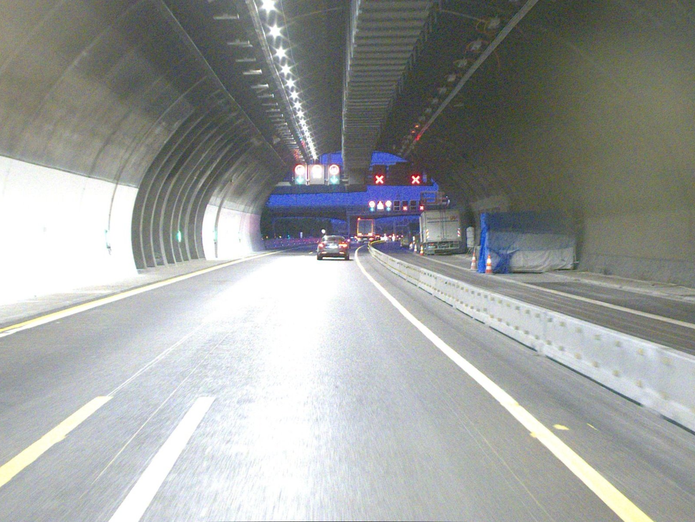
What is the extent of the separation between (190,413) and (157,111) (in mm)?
31485

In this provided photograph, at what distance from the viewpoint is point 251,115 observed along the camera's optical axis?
205 feet

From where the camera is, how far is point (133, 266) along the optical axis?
157 feet

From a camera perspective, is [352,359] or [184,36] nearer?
[352,359]

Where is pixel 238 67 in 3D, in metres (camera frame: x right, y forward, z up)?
(-3.50, 47.65, 6.16)

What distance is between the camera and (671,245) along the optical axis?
4519 centimetres

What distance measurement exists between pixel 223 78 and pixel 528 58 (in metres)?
9.81

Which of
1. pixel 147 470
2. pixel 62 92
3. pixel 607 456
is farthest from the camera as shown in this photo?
pixel 62 92

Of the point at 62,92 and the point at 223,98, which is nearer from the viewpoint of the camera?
the point at 62,92

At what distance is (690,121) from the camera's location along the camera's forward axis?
39.0 m

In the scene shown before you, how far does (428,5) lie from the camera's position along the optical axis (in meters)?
32.2

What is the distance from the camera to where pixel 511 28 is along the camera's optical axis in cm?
4342

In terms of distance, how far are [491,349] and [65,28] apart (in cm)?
1192

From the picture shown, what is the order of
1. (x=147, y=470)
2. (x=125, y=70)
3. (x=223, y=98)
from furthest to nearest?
(x=223, y=98), (x=125, y=70), (x=147, y=470)

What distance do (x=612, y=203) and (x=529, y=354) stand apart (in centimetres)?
3720

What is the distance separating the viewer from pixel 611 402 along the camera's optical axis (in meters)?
13.5

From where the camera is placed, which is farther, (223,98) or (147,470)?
(223,98)

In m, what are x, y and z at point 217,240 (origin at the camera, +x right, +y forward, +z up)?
(-6.95, 79.40, 1.08)

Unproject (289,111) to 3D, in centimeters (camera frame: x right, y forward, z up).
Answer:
(-268, 6830, 683)

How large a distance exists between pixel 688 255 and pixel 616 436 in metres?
32.3

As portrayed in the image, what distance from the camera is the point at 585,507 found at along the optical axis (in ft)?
27.4

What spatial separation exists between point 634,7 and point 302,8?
36.1ft

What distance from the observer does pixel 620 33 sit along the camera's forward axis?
37.5 meters
